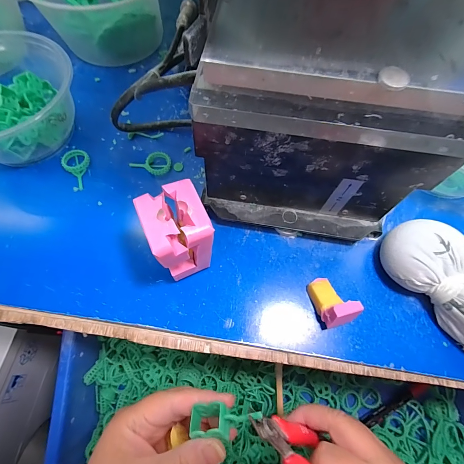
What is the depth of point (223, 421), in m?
0.170
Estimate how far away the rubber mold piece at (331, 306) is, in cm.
21.3
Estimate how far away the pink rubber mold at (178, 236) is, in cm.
20.7
